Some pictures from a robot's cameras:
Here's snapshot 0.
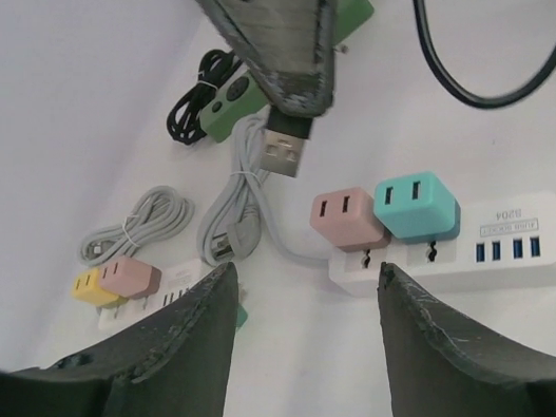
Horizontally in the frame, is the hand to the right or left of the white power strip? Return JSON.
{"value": "left"}

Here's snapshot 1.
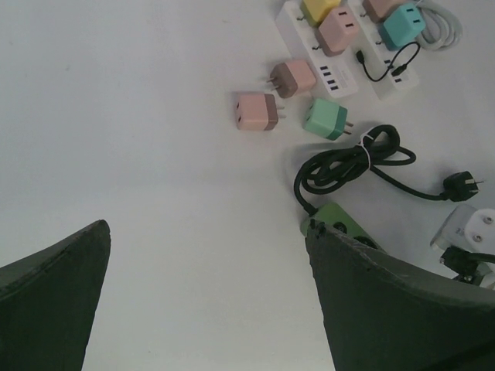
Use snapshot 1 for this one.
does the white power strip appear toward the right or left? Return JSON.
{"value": "right"}

